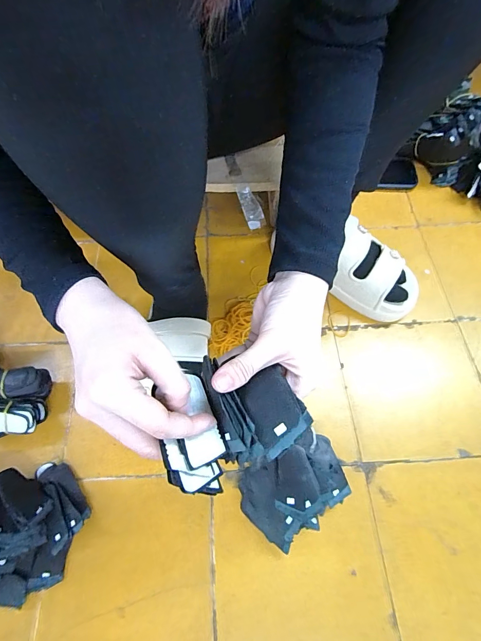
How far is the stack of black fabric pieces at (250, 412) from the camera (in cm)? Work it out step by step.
Endpoints: (211, 412), (308, 412)
Actual size ≈ 7.1 cm
Size in pixels = 308 − 211 = 97 px
Focal length ≈ 340 px
Distance = focal length × actual size ÷ size in pixels = 340 × 7.1 ÷ 97 = 24.9 cm
